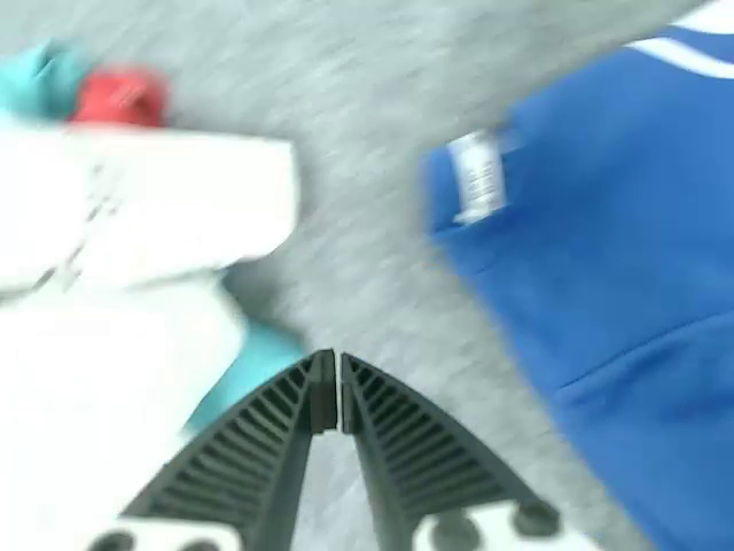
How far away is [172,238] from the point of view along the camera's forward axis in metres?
0.20

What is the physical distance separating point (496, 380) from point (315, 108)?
0.484 feet

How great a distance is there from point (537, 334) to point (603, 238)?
4.7 centimetres

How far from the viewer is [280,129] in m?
0.25

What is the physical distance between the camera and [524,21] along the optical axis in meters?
0.22

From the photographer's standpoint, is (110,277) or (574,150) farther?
(574,150)

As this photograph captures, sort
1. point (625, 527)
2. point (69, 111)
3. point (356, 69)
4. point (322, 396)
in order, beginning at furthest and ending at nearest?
point (69, 111) > point (356, 69) > point (625, 527) > point (322, 396)

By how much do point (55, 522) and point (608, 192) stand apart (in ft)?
0.76

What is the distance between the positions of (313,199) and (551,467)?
0.15m

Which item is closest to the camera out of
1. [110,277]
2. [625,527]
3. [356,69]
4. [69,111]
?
[110,277]

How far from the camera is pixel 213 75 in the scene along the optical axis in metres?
0.26

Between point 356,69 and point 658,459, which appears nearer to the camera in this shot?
point 658,459

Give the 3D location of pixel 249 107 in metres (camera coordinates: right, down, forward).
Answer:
(-0.056, -0.082, 0.251)

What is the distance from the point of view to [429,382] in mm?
227

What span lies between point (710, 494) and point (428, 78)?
0.20 m

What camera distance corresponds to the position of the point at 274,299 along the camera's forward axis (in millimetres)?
244

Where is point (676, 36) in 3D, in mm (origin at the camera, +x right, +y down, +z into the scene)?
(124, -96, 206)

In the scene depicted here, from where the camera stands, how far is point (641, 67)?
20.8 centimetres

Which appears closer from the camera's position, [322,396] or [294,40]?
[322,396]

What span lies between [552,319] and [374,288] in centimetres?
7.7

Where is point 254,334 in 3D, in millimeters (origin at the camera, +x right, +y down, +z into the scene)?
(-52, 27, 240)

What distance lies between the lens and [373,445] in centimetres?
9.7

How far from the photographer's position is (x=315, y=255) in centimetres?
24.1
